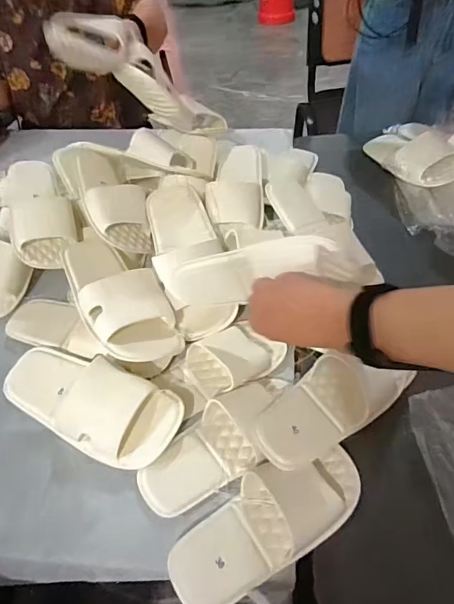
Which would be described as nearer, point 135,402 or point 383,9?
point 135,402

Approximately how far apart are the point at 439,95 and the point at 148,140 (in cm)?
85.6

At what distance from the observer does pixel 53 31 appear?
0.606m

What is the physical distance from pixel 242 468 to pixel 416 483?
0.701 feet

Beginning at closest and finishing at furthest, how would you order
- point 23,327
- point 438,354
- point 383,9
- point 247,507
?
point 438,354 → point 247,507 → point 23,327 → point 383,9

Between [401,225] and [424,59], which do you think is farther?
[424,59]

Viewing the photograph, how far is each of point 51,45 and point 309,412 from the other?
620 millimetres

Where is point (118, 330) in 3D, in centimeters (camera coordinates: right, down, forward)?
(-14.7, 3.8, 58.6)

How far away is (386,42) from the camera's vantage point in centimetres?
109.1

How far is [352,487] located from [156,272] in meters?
0.388

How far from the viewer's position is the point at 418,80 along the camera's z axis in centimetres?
114.3

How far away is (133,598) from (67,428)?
71.5 centimetres

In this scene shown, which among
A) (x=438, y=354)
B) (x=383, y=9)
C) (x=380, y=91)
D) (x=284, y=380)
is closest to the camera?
(x=438, y=354)

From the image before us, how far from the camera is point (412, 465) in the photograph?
54.0 cm

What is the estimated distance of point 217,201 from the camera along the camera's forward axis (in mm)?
731

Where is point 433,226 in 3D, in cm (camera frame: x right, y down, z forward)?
(37.4, -13.7, 78.3)

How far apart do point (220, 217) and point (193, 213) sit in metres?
0.045

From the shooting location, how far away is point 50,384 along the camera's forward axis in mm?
613

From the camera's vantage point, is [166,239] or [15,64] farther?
[15,64]

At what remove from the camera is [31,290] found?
0.768 metres

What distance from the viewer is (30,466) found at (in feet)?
1.824

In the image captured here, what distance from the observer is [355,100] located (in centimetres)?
126.8

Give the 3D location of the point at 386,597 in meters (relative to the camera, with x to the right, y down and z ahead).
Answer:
(0.168, 0.312, 0.455)
